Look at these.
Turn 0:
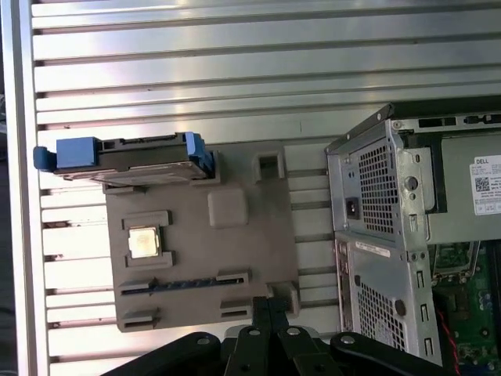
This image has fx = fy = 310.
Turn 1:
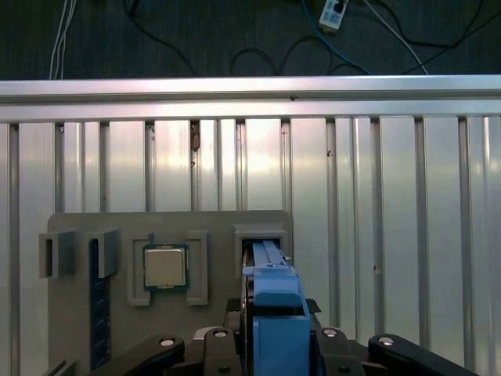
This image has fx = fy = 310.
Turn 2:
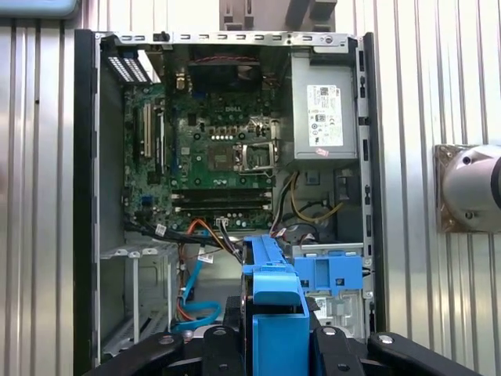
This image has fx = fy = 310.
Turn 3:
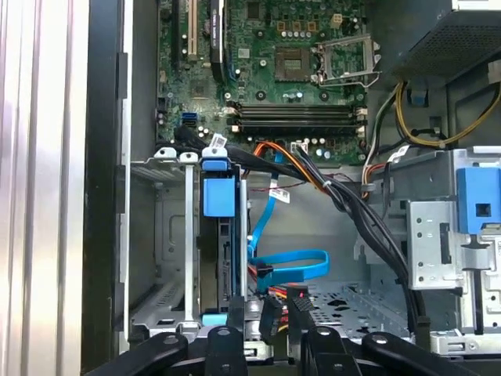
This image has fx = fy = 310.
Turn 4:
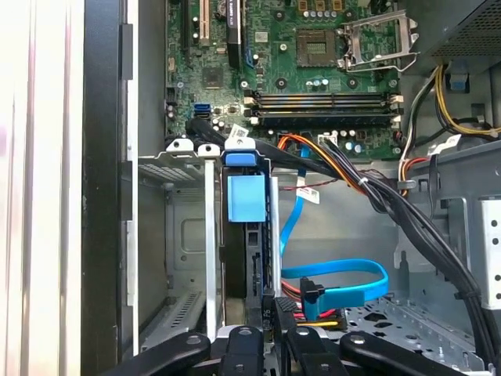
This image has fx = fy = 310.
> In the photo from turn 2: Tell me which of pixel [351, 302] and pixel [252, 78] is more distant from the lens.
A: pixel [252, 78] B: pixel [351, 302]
A
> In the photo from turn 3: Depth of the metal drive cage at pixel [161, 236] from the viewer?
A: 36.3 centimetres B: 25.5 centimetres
A
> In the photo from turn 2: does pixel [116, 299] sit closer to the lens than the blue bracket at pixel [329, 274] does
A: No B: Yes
A
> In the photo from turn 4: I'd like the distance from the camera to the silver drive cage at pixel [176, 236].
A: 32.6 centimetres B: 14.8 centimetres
A
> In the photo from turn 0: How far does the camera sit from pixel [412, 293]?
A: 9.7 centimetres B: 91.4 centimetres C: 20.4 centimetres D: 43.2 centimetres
C
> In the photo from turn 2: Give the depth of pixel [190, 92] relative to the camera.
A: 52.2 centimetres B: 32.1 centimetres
A
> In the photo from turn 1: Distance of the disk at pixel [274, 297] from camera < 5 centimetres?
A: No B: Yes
A
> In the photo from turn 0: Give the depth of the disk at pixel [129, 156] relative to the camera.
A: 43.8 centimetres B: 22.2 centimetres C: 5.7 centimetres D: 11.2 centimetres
B
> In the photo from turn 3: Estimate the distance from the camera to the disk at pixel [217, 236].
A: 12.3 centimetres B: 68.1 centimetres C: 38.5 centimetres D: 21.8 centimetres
D
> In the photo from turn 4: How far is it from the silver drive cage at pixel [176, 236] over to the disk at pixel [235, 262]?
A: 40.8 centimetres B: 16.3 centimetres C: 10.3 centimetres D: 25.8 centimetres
B
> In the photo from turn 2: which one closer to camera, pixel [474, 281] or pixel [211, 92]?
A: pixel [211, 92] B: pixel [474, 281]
A
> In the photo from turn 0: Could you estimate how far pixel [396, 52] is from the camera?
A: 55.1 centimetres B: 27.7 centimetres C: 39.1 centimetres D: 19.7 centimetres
C
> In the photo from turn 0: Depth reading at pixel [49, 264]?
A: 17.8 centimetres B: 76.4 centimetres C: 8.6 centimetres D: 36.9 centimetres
D
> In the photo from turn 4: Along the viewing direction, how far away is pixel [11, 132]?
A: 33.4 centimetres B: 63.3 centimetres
A
